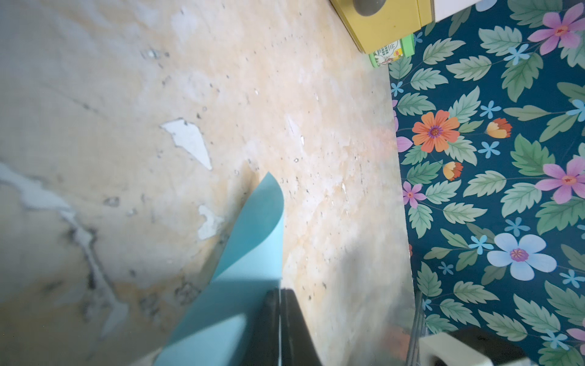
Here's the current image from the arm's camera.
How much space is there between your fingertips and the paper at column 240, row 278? Around 25mm
